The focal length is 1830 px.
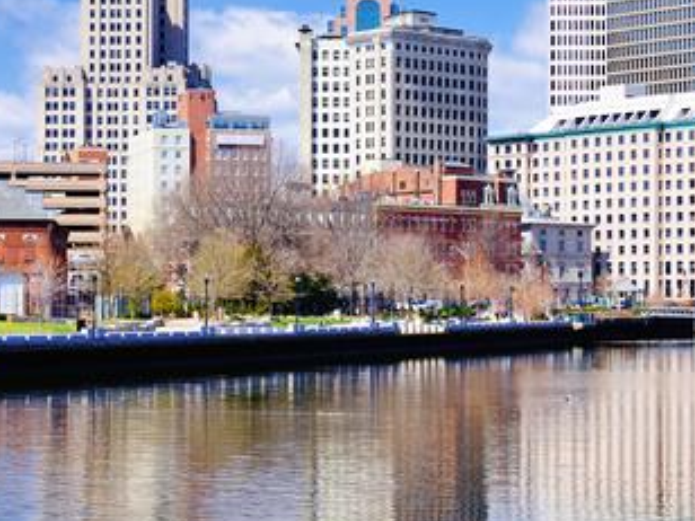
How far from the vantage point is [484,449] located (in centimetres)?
5738

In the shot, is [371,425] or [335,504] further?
[371,425]

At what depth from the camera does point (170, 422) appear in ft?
224

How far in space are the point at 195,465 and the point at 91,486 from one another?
18.2 ft

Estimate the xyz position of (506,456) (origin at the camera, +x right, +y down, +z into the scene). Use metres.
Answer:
(4.79, 5.92, 55.07)

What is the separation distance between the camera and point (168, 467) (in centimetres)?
5122

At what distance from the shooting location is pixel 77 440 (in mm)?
59885

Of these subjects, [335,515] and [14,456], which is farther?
[14,456]

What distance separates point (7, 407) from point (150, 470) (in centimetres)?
2736

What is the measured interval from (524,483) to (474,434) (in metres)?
15.8

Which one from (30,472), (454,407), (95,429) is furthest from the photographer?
(454,407)

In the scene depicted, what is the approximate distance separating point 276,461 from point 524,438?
38.6ft

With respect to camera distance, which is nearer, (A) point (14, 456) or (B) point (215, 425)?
(A) point (14, 456)

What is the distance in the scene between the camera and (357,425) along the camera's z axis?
6759cm

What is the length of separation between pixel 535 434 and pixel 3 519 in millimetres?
27439

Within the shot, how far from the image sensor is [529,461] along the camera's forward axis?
176ft

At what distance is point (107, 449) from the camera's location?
5662 cm

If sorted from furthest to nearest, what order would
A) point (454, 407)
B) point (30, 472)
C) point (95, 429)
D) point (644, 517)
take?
point (454, 407) > point (95, 429) > point (30, 472) > point (644, 517)

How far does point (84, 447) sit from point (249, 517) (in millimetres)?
17768

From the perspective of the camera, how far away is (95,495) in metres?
44.7

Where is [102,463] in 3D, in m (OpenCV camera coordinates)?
(-6.93, 5.76, 52.35)

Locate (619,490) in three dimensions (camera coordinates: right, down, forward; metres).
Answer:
(6.88, 5.83, 46.08)

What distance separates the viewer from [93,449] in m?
56.6
